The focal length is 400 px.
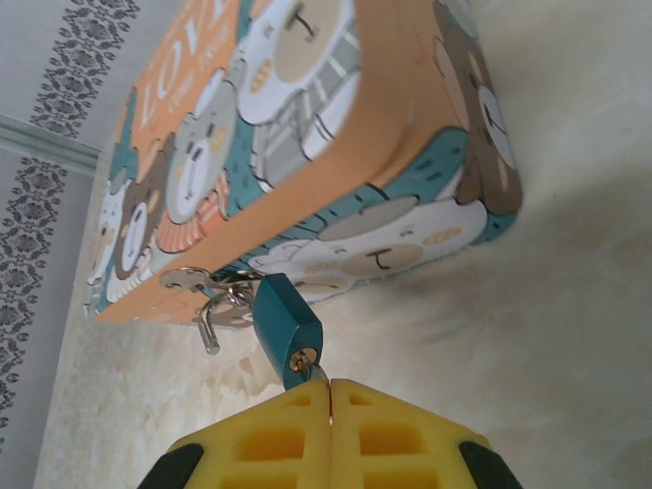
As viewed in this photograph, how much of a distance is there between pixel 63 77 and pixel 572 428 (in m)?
0.75

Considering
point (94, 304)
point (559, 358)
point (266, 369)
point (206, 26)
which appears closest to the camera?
point (559, 358)

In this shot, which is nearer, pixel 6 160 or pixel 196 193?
pixel 196 193

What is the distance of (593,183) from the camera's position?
0.10m

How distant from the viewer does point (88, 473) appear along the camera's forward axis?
13.92 inches

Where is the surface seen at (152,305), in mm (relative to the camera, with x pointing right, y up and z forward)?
(-68, -22, 155)

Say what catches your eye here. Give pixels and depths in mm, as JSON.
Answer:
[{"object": "padlock", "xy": [287, 326], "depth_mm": 103}]

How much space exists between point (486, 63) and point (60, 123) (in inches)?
30.25

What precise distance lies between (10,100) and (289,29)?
76.0 cm

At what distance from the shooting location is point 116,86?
2.031 ft

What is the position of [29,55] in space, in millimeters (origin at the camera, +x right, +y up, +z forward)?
(-422, 275, 564)

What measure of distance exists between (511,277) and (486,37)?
86 millimetres

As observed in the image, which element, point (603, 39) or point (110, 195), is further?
point (110, 195)

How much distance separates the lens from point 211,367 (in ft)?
0.76

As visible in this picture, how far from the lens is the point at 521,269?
0.11m

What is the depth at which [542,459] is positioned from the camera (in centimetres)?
9.7

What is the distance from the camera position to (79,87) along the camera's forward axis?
0.62 m

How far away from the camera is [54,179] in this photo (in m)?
0.71
